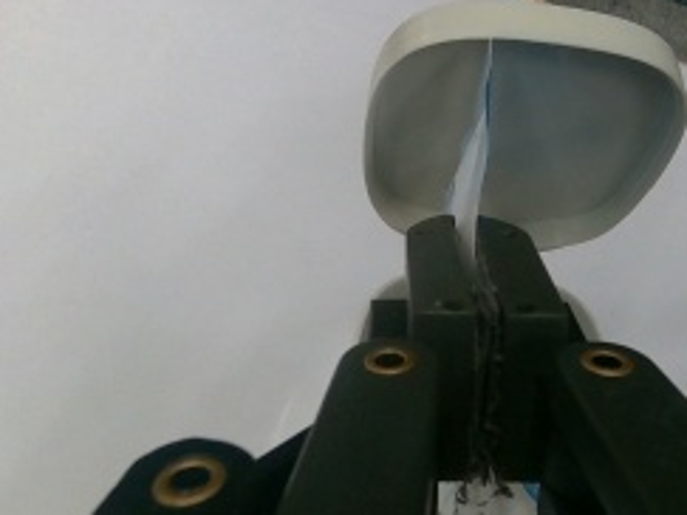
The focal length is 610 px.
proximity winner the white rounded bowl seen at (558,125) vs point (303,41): white rounded bowl seen at (558,125)
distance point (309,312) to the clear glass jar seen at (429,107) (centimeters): Not in the image
